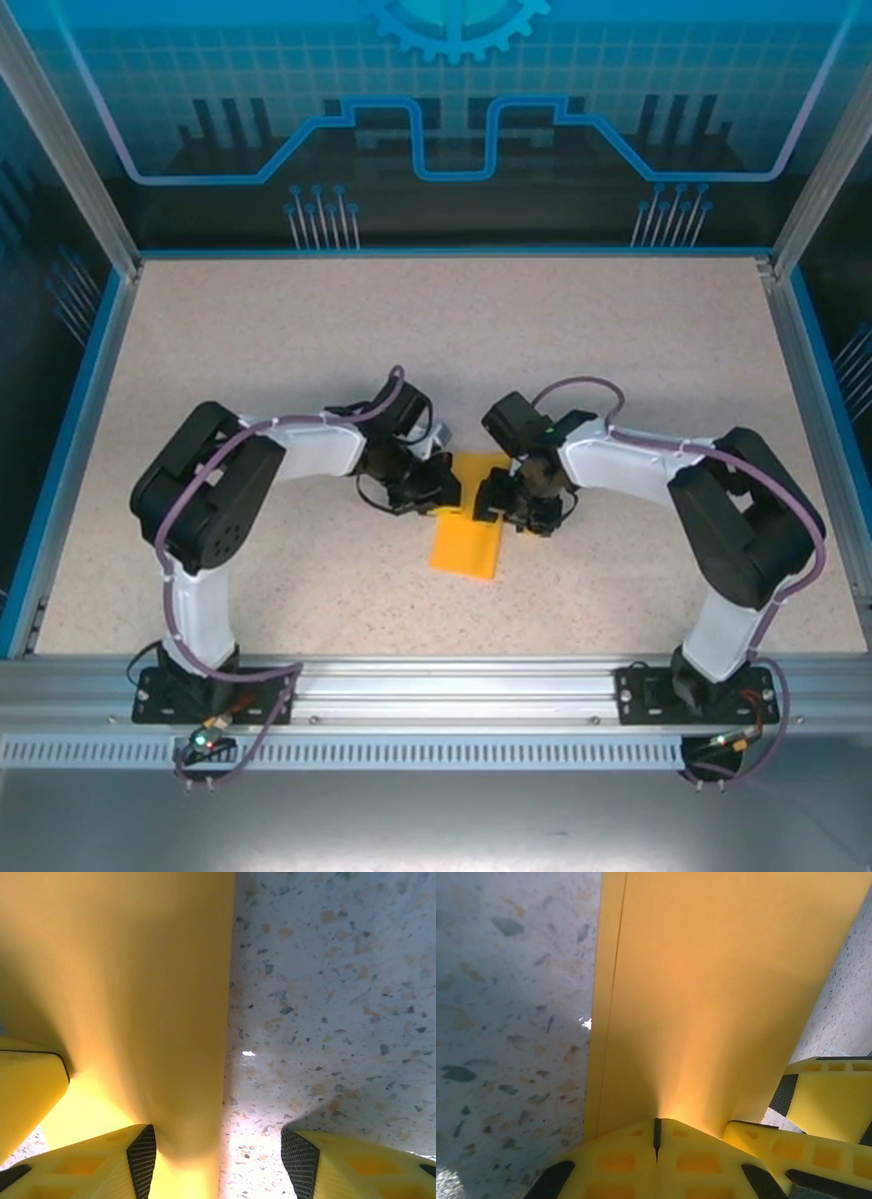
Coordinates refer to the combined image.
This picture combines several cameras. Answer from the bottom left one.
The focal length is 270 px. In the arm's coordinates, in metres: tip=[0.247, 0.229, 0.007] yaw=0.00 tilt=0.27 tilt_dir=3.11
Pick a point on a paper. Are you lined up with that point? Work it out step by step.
Paper: at (122, 974)
Spot straight below the gripper: (224, 1132)
Error right in the image ≈ -0.028 m
Error up in the image ≈ 0.056 m
Image right, in the arm's axes = (cos(yaw), sin(yaw)) = (cos(0.00), sin(0.00)) = (1.000, 0.000)
Image up, in the arm's axes = (-sin(yaw), cos(yaw)) = (0.000, 1.000)
Move = error right × image right + error up × image up = -0.028 × (1.000, 0.000) + 0.056 × (0.000, 1.000) = (-0.028, 0.056) m
New position = tip + move = (0.247, 0.229) + (-0.028, 0.056) = (0.219, 0.285) m
Distance to move = √((-0.028)² + 0.056²) = 0.063 m
Lined up (within 0.02 m)? 0.063 ≥ 0.02, so no
